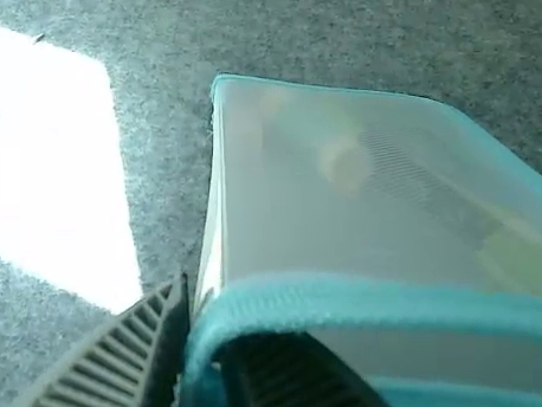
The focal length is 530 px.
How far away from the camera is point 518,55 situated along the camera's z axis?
28.4 cm

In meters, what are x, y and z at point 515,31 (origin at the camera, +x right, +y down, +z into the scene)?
(0.129, -0.091, 0.291)

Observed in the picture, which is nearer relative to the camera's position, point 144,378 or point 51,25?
point 144,378

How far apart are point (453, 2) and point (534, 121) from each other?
0.083 metres

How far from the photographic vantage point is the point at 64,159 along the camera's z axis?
0.858 ft

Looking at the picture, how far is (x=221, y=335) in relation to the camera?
0.336 feet

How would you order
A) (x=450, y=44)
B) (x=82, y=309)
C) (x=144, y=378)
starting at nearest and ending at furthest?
(x=144, y=378) → (x=82, y=309) → (x=450, y=44)

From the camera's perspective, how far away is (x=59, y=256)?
23.9 centimetres

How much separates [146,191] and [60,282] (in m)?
0.056

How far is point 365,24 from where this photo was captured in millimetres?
297

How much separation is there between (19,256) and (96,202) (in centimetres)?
4.1

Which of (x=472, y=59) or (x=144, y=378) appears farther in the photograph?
(x=472, y=59)

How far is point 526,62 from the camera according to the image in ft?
0.925

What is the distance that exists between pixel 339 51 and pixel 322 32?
1.6cm

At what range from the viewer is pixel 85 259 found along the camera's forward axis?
238 millimetres

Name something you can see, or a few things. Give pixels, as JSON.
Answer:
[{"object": "pouch", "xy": [378, 192]}]

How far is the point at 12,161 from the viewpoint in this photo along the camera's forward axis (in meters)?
0.261

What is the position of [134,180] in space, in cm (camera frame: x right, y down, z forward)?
(-6.6, -1.1, 25.6)
